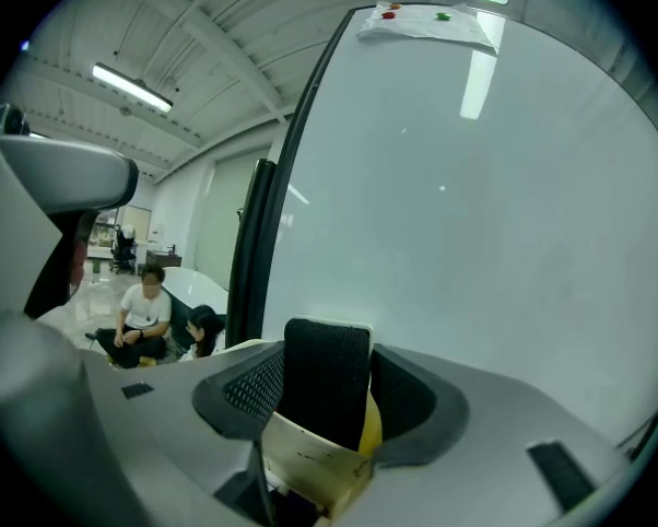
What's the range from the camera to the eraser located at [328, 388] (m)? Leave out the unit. 0.092
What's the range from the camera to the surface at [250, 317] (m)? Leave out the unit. 0.143
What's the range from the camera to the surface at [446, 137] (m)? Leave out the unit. 0.089
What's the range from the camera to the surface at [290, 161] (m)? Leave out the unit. 0.138
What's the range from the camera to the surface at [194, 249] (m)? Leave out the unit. 2.460
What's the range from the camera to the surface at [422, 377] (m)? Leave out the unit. 0.058
